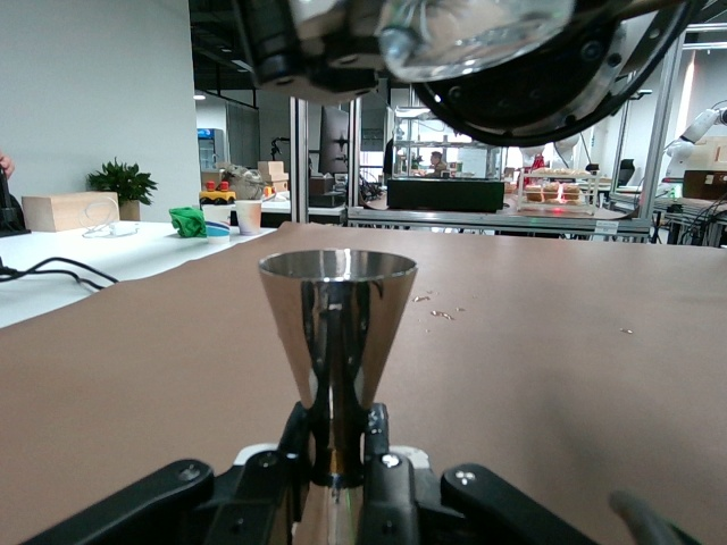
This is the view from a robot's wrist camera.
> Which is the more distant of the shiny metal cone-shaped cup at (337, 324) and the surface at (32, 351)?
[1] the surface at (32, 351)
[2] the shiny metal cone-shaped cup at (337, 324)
1
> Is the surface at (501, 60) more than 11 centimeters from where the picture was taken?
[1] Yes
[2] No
1
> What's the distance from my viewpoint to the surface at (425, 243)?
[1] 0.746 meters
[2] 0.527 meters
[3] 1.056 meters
3
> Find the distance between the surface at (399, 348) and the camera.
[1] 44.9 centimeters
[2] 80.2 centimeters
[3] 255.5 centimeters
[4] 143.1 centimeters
1
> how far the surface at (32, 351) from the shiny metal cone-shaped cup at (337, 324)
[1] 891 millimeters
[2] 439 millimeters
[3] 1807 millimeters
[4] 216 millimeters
2
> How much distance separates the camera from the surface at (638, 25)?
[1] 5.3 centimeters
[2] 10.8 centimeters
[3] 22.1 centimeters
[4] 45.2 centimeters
3
